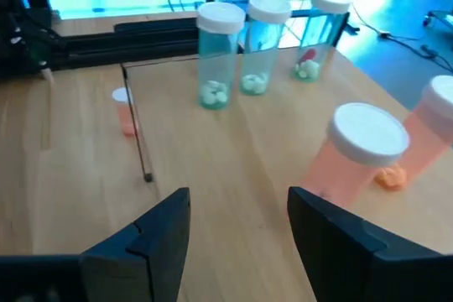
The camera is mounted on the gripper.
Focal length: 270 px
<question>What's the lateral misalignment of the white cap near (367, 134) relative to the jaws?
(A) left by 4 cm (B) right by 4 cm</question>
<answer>(B) right by 4 cm</answer>
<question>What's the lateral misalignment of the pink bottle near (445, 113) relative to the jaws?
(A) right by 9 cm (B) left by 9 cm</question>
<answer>(A) right by 9 cm</answer>
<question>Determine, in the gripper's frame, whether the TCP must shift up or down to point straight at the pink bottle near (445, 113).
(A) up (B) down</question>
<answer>(A) up</answer>
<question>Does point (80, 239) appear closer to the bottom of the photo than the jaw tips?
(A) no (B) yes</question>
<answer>(B) yes</answer>
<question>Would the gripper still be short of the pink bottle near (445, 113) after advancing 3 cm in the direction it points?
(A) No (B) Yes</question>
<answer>(A) No</answer>
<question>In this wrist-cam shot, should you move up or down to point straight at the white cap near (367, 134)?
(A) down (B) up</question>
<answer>(B) up</answer>
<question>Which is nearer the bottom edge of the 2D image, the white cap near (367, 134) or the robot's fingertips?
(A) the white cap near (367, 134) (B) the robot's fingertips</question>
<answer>(B) the robot's fingertips</answer>
